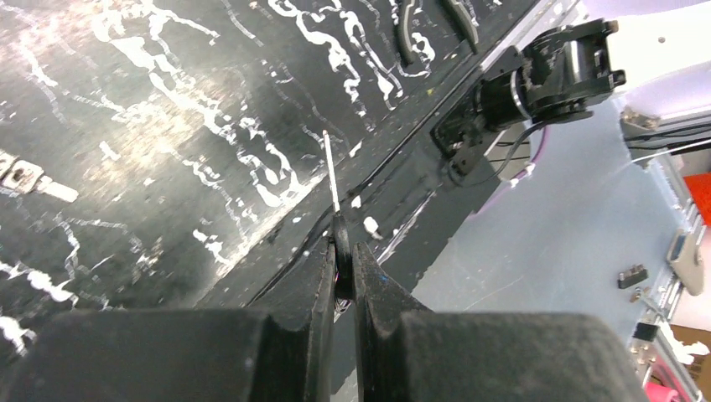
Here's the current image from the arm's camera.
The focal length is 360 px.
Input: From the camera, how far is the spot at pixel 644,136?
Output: around 597 millimetres
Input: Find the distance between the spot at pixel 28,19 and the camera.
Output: around 257 millimetres
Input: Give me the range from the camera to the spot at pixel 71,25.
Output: around 268 millimetres
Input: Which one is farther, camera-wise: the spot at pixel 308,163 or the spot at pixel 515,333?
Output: the spot at pixel 308,163
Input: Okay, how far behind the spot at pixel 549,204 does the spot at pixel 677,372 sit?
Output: around 83 millimetres
